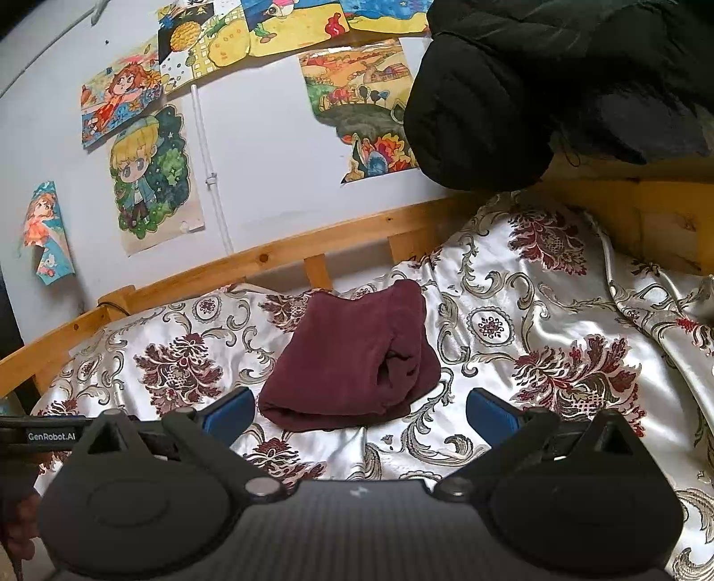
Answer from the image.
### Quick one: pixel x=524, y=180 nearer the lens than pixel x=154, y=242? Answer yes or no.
Yes

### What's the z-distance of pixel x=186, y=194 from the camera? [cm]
68.2

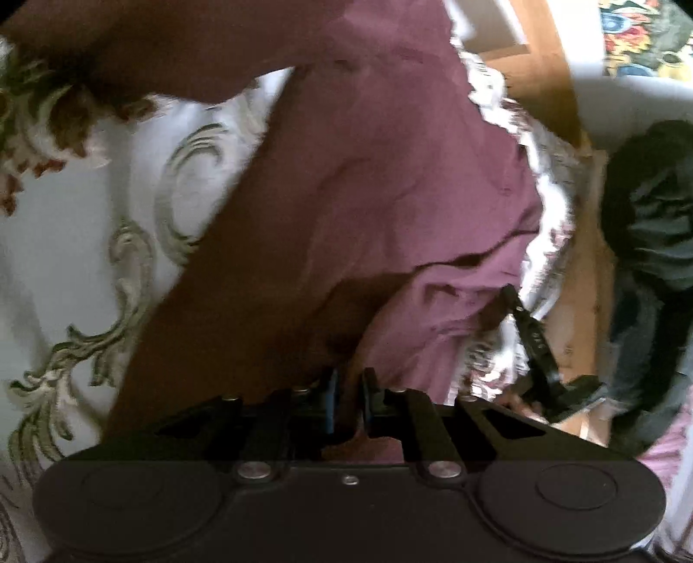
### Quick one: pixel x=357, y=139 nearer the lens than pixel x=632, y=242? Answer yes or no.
Yes

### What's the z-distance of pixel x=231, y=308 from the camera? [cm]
14.1

